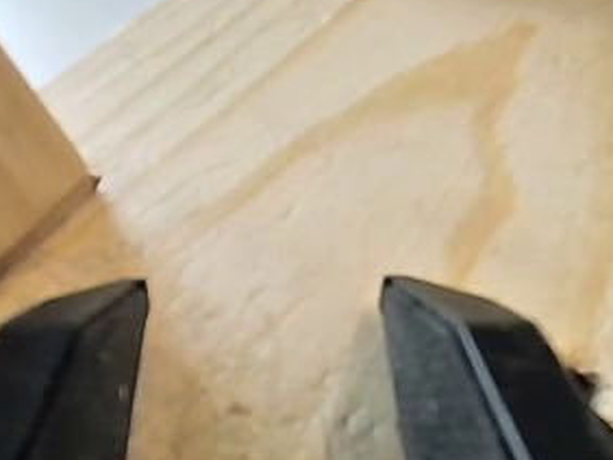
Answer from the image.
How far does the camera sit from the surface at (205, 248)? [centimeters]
11.8 cm.

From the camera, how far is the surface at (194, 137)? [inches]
5.5 in.

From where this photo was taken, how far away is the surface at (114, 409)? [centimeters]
8.0 cm.

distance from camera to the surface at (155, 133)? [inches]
5.5 in.

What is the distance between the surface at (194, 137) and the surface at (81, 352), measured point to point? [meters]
0.077 m.

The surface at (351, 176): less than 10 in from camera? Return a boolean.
True

